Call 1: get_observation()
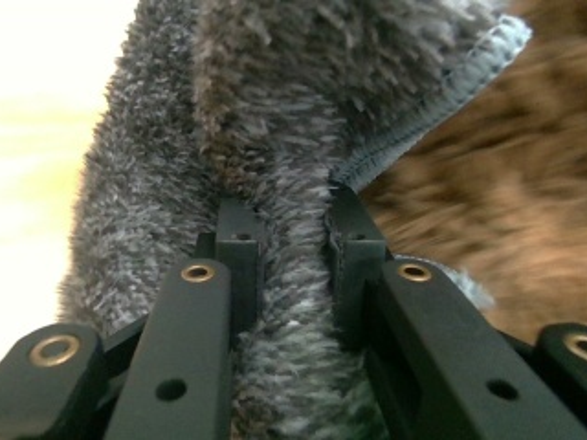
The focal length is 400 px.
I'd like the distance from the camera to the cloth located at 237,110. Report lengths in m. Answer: 0.094
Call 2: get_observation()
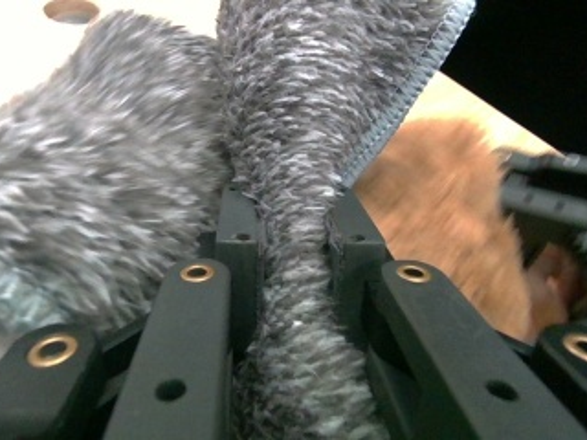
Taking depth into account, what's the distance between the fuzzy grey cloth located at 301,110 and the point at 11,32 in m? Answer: 0.332
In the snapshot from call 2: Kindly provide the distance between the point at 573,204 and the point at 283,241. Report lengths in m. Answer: 0.113
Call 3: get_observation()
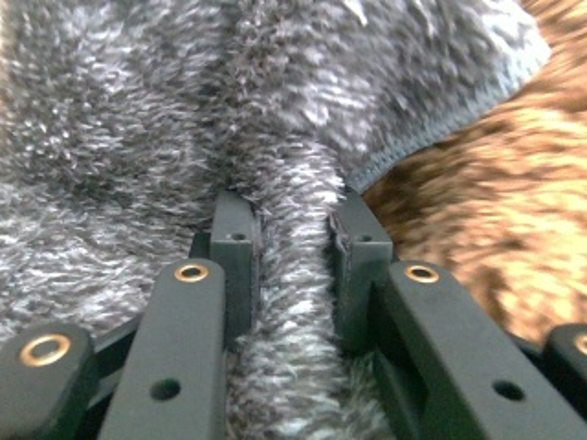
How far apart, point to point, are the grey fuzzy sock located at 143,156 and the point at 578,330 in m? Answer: 0.110
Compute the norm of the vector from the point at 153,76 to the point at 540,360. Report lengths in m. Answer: 0.111
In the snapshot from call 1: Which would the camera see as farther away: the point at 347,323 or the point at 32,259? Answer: point at 32,259
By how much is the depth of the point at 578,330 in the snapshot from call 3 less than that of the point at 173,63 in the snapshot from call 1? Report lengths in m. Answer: 0.036
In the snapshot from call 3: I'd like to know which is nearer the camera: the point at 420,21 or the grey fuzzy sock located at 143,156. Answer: point at 420,21
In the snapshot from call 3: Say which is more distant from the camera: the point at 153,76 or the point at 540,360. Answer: point at 153,76
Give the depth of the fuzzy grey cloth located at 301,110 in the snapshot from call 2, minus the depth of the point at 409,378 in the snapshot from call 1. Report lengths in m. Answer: 0.025
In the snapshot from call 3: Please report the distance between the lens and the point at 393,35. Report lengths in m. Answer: 0.091
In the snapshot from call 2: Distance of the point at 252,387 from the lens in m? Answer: 0.081
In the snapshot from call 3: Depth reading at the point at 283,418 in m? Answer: 0.075
